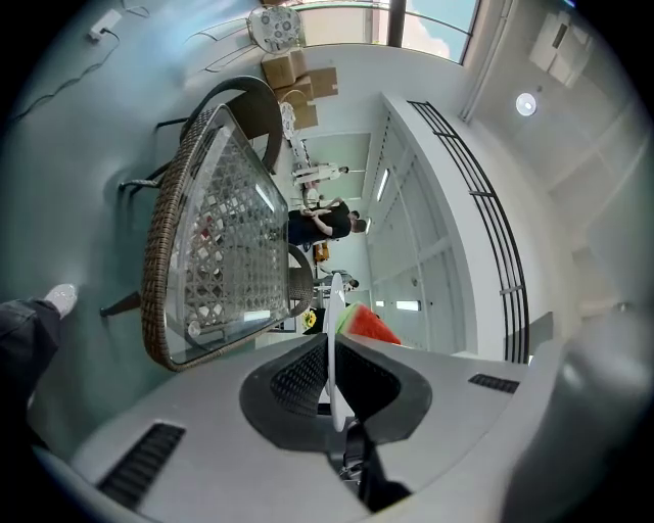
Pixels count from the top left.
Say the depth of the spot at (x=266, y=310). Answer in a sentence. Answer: The distance between the lens and the spot at (x=266, y=310) is 48.8 cm.
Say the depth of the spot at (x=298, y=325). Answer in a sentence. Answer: The distance between the lens and the spot at (x=298, y=325) is 130.6 cm.
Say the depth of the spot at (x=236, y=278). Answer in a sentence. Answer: The distance between the lens and the spot at (x=236, y=278) is 35.6 cm.
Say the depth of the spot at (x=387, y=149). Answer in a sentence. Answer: The distance between the lens and the spot at (x=387, y=149) is 332.0 cm.
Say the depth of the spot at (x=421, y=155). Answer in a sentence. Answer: The distance between the lens and the spot at (x=421, y=155) is 174.8 cm.
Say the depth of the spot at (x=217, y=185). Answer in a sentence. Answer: The distance between the lens and the spot at (x=217, y=185) is 28.8 cm.
